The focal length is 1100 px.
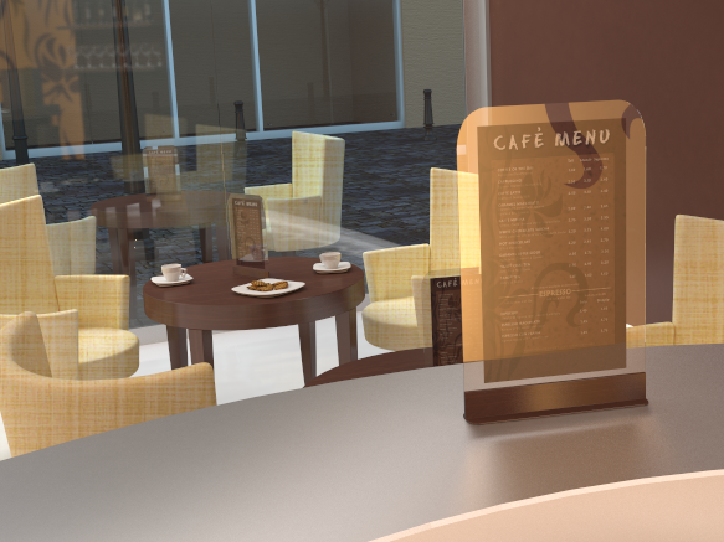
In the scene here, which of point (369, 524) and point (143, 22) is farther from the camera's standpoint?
point (143, 22)

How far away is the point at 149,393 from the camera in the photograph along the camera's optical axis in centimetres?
206

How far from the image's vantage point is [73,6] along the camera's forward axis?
5.65 meters

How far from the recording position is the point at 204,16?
233 inches

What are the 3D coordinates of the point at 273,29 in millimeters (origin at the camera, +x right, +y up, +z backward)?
(-485, 1337, -6090)

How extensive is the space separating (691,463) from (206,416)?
656mm

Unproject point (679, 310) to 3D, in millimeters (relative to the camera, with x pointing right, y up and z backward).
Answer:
(1006, -126, -3442)

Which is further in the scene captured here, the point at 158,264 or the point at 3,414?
the point at 158,264

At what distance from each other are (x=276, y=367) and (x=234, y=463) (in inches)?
165

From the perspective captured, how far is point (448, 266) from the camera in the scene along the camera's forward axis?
4941mm

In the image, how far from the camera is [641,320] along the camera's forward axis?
149cm

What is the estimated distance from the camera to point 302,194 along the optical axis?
6328 mm

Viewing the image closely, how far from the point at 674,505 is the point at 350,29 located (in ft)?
17.4

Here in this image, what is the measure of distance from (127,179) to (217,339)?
1002 millimetres

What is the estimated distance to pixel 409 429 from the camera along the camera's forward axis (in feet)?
4.74

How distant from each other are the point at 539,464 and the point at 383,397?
331mm

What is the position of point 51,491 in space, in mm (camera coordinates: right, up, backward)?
(-362, -258, -1311)

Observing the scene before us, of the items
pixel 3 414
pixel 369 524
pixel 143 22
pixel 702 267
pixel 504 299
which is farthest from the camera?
pixel 143 22

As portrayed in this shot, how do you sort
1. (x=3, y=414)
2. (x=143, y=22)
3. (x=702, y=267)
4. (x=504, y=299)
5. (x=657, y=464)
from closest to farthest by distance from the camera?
(x=657, y=464)
(x=504, y=299)
(x=3, y=414)
(x=702, y=267)
(x=143, y=22)

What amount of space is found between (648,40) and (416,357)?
105 inches

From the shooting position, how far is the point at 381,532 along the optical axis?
1.15 meters

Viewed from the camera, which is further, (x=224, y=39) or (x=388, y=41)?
(x=388, y=41)

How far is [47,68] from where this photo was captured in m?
5.66
